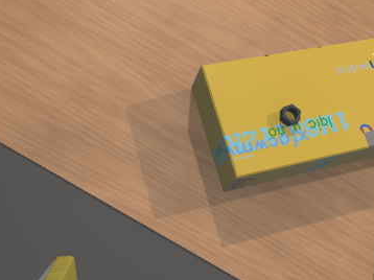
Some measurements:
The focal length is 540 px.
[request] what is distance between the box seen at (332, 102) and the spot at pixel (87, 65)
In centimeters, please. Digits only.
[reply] 13.6
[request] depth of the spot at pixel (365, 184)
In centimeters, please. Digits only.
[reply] 30.6
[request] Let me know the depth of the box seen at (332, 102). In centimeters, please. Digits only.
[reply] 29.0
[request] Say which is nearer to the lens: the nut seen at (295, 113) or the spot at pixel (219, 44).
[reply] nut seen at (295, 113)
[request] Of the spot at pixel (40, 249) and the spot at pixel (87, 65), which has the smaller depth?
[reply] spot at pixel (40, 249)
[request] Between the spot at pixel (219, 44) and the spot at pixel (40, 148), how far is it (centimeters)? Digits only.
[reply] 12.1
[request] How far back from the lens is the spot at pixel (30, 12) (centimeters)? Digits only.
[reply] 30.5
